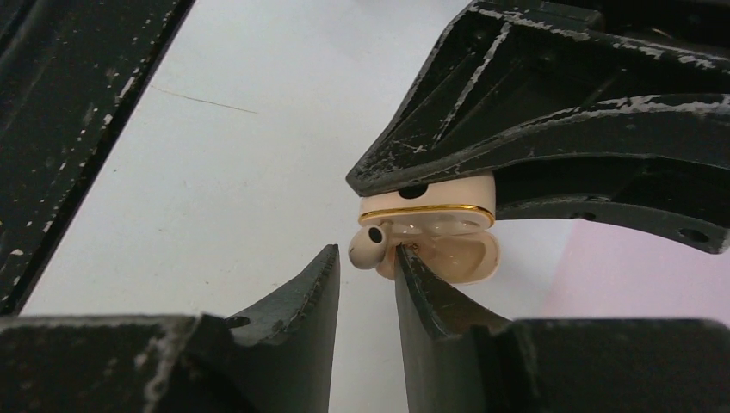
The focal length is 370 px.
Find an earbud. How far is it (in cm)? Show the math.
Position in the image: (368, 244)
Edge pixels: (369, 225), (369, 268)
Apparent span = 268 - 225 = 43 px
Real span ≈ 1.7 cm
Depth = focal length * real span / apparent span = 370 * 1.7 / 43 = 14.6 cm
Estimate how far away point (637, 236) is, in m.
0.648
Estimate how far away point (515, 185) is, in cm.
14.1
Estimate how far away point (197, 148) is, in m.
0.276
